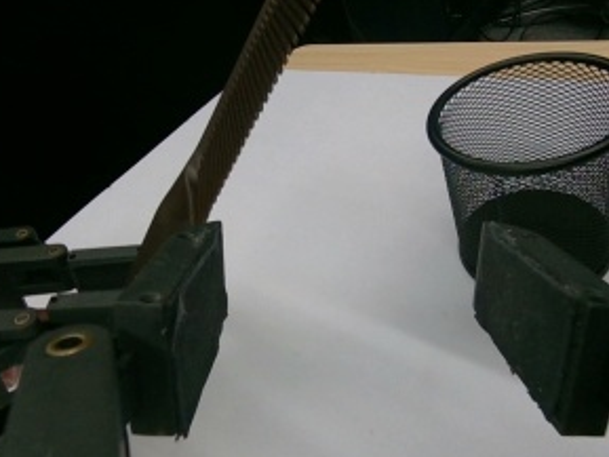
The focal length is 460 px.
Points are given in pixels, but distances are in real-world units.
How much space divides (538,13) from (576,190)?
182.9 centimetres

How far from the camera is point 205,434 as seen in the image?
259 millimetres

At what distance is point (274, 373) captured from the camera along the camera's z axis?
270 mm

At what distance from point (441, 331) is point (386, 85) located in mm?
287

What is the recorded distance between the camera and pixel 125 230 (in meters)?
0.437

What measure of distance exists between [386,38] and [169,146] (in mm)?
1278

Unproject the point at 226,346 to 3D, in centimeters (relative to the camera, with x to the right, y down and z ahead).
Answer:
(-5.0, 7.6, 29.7)

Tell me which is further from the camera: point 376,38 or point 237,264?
point 376,38

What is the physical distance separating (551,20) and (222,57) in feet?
3.841

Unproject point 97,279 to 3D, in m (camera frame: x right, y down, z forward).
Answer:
(-0.087, 0.021, 0.194)

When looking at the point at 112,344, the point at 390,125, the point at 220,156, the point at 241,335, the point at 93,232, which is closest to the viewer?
the point at 112,344

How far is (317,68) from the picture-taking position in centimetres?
58.3

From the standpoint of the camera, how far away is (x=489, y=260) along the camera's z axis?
0.302 ft

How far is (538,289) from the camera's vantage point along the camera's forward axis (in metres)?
0.076

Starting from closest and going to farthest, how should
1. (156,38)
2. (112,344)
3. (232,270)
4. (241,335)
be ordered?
(112,344), (241,335), (232,270), (156,38)

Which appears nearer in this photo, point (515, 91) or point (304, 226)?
point (515, 91)

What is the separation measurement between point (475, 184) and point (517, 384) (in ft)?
0.326

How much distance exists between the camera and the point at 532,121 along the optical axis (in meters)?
0.238

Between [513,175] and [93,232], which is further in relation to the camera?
[93,232]

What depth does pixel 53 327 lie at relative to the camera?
16.8cm

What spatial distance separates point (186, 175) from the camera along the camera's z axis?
15.4cm

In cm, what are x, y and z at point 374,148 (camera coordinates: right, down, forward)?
(5.9, -6.8, 38.9)
